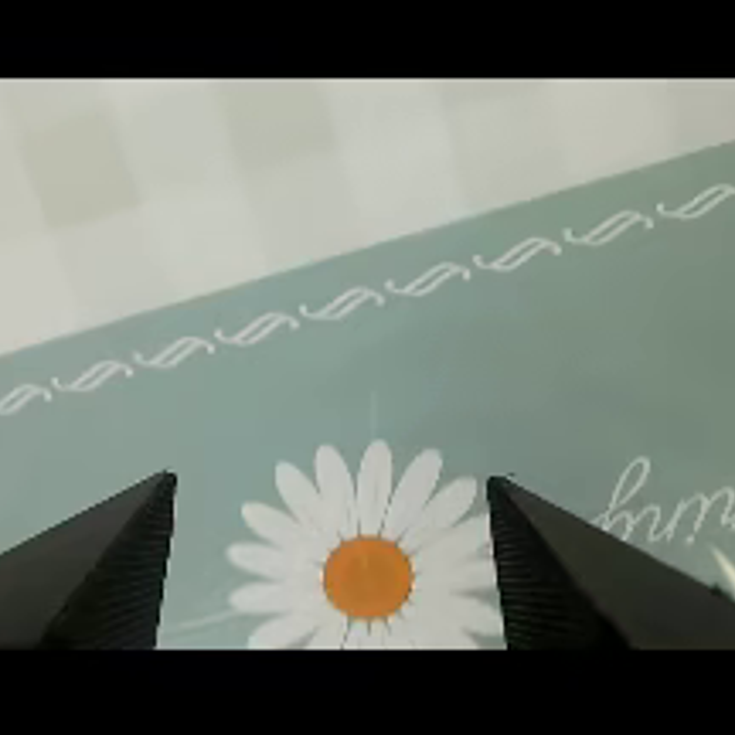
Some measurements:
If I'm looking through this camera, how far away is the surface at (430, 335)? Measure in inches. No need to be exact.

13 inches

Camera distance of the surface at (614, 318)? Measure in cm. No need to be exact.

32 centimetres

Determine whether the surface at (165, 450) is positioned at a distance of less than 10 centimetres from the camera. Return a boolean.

false

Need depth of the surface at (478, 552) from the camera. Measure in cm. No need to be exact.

34 centimetres

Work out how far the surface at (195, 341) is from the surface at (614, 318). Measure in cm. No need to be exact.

16 centimetres

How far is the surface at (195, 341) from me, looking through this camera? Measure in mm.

321 millimetres

